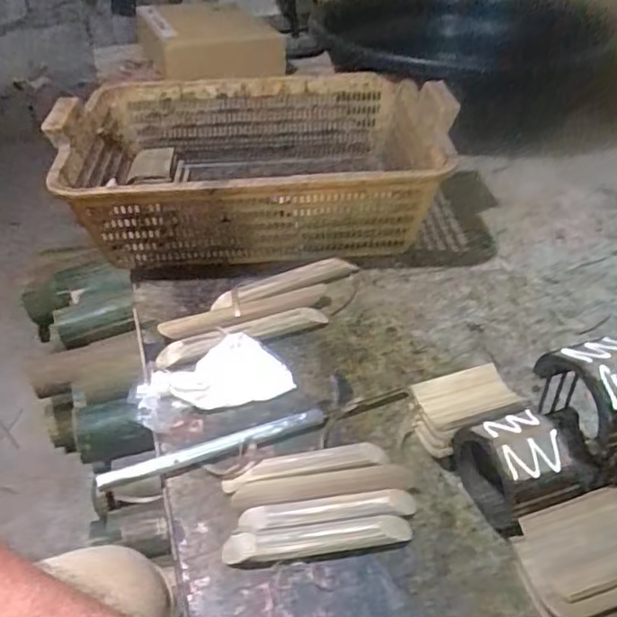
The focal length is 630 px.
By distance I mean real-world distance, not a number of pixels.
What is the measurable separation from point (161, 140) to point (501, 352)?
507 millimetres

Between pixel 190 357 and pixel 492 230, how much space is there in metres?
0.377

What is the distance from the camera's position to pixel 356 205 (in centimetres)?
60.7

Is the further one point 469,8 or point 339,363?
point 469,8

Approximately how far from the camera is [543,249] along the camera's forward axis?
2.223ft

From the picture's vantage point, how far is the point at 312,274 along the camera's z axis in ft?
2.059

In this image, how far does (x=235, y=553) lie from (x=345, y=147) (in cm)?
60.4

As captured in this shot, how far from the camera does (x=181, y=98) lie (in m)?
0.780

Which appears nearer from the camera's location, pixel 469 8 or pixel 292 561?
pixel 292 561

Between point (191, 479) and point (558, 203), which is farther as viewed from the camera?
point (558, 203)

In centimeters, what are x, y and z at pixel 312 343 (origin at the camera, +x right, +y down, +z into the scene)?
(0.4, 3.1, 55.8)

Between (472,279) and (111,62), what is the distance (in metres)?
0.890

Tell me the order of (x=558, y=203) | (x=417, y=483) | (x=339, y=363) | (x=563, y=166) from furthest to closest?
(x=563, y=166) > (x=558, y=203) > (x=339, y=363) > (x=417, y=483)

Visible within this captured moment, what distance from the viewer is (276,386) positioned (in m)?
0.513

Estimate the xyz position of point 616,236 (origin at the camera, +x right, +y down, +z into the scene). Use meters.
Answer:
(0.341, -0.080, 0.696)

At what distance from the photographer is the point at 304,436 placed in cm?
47.8

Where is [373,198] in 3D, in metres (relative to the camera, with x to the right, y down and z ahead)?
(0.062, -0.105, 0.601)

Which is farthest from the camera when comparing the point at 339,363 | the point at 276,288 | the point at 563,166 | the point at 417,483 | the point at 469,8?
the point at 469,8

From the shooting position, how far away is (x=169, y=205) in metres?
0.583

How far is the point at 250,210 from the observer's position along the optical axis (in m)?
0.601

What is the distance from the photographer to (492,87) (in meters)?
0.761

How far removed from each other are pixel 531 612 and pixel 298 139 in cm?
64.0

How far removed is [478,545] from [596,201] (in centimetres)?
49.8
